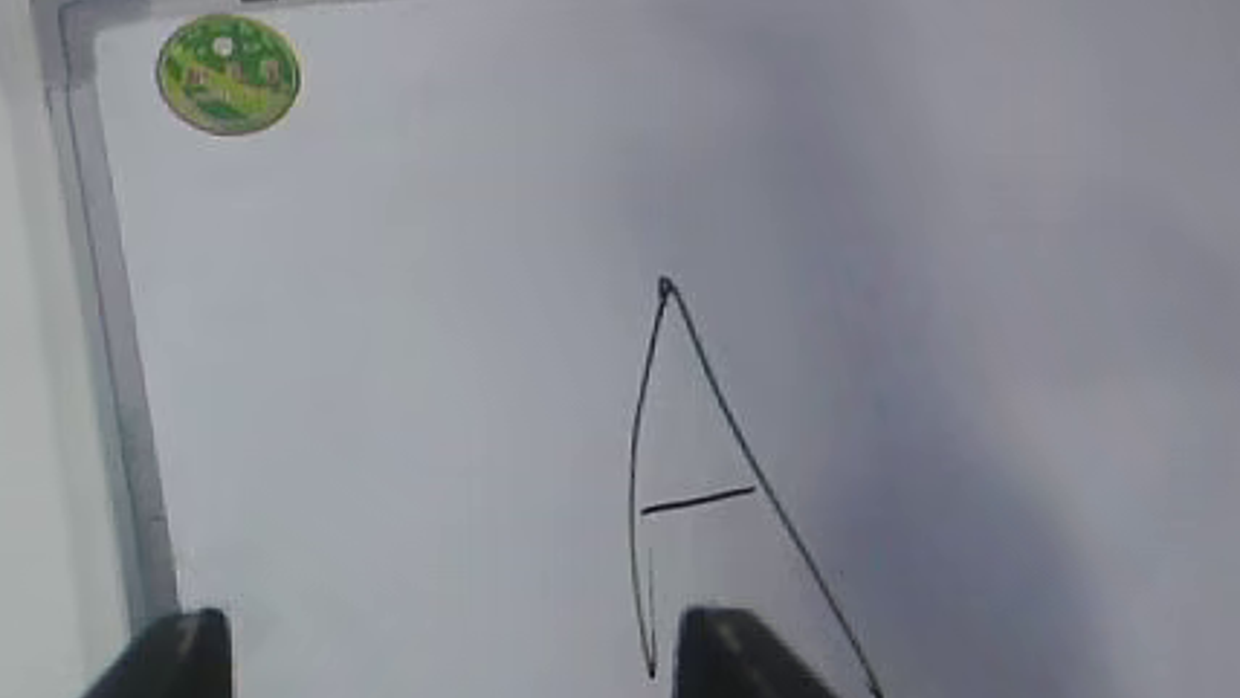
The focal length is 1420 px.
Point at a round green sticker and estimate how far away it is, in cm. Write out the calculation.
Pixel: (227, 65)
Endpoints: (157, 75), (299, 75)
Span in the image = 299 - 157 = 142 px
True span ~ 5.5 cm
Distance = focal length * true span / span in the image = 1420 * 5.5 / 142 = 55.0 cm
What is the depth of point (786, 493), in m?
0.525
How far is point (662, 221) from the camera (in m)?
0.563
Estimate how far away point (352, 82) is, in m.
0.566
